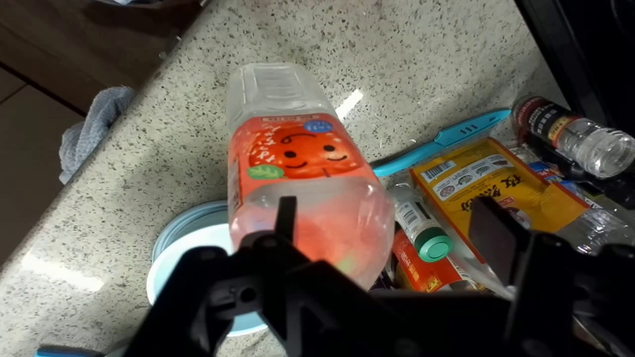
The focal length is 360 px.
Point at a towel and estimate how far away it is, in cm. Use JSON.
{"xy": [96, 124], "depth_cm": 44.4}
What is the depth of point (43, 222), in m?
0.417
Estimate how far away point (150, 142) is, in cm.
39.3
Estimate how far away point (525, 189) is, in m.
0.406
